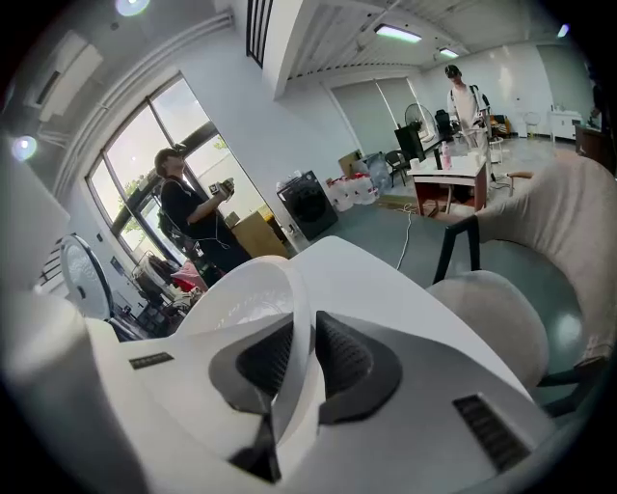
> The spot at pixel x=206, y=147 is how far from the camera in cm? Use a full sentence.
In this image, the depth of the spot at pixel x=206, y=147 is roughly 219 centimetres.
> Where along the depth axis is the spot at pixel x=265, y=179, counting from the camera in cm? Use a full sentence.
The distance between the camera and the spot at pixel x=265, y=179 comes out to 251 centimetres.
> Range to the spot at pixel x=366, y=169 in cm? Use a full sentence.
Looking through the camera, the spot at pixel x=366, y=169 is about 248 centimetres away.
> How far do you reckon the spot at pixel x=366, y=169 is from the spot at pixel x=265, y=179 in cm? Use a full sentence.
From the spot at pixel x=366, y=169 to the spot at pixel x=265, y=179 it is 190 centimetres.
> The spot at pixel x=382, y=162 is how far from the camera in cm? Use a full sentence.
The spot at pixel x=382, y=162 lies at roughly 255 centimetres from the camera.
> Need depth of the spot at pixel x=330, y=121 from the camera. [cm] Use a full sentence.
The camera sees the spot at pixel x=330, y=121 at a depth of 245 centimetres.
